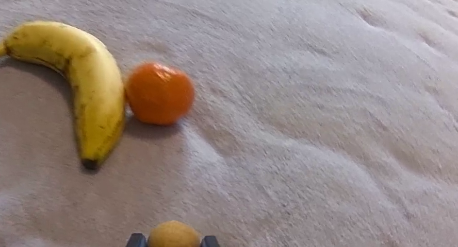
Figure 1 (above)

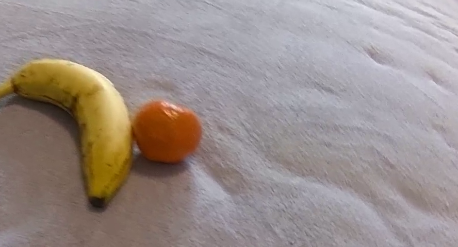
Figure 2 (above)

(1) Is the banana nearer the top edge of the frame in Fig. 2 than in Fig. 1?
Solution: No
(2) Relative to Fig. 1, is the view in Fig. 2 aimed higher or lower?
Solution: Higher
